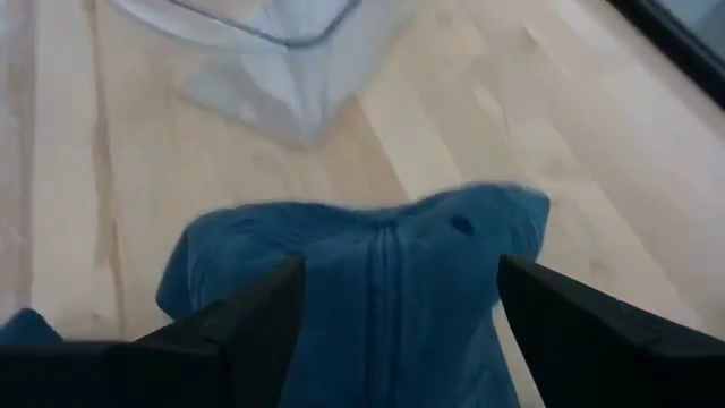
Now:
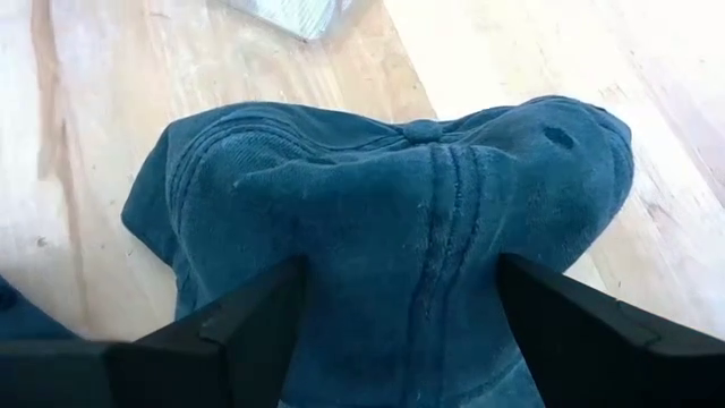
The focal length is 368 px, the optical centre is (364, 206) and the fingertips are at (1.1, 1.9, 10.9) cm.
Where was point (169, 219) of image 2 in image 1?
[191, 301]
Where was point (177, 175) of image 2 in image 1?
[195, 269]
